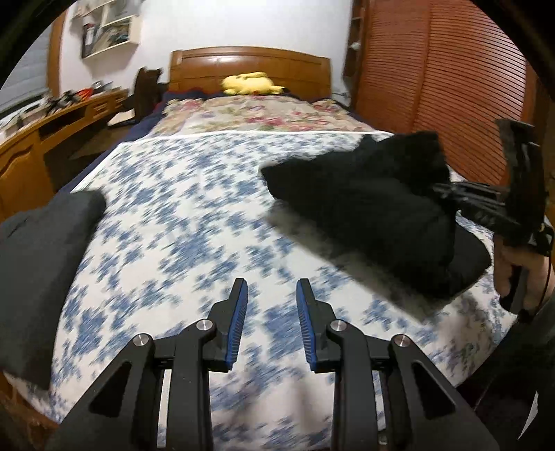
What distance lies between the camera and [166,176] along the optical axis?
43.2 centimetres

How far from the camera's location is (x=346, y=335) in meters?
0.071

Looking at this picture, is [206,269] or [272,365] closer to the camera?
[272,365]

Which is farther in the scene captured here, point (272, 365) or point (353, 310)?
point (353, 310)

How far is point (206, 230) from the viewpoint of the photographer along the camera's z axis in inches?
12.25

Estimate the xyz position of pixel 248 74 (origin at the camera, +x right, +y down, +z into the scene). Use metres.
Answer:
(-0.184, -1.260, 1.344)

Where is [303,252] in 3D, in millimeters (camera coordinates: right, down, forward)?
(44, 25, 296)

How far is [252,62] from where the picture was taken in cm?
135.4

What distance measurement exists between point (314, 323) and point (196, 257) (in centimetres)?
22.3

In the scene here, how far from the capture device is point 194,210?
34.8 cm

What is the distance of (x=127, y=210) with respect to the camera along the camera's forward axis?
332mm

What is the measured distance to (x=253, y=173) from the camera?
1.570ft

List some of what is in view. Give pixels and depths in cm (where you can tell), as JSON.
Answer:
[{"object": "yellow plush toy", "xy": [249, 83], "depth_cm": 134.2}, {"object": "wooden desk", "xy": [20, 163]}, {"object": "black garment", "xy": [374, 208], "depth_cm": 21.9}, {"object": "slatted wardrobe", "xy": [434, 69]}, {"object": "folded dark grey garment", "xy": [38, 249]}]

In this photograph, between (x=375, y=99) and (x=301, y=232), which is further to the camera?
(x=375, y=99)

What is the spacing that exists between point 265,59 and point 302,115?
80.5 cm

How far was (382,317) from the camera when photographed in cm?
21.6

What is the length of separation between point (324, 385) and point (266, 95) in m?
1.750

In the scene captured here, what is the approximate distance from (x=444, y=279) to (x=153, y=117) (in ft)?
4.527
